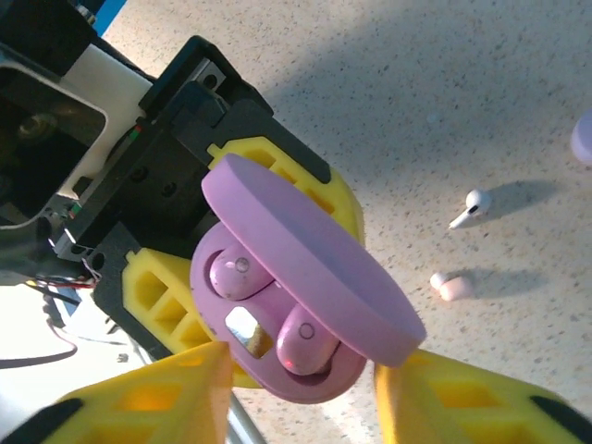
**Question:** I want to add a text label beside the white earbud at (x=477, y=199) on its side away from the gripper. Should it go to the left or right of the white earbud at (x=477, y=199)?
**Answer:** right

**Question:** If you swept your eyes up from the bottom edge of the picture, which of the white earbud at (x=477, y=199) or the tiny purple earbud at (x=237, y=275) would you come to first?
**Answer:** the tiny purple earbud

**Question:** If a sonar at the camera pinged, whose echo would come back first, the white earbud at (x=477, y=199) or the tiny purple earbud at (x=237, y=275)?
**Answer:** the tiny purple earbud

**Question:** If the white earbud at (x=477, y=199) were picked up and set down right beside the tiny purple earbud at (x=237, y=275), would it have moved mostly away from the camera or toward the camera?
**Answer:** toward the camera

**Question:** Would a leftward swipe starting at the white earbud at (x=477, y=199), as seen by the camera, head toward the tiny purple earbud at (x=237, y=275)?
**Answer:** yes

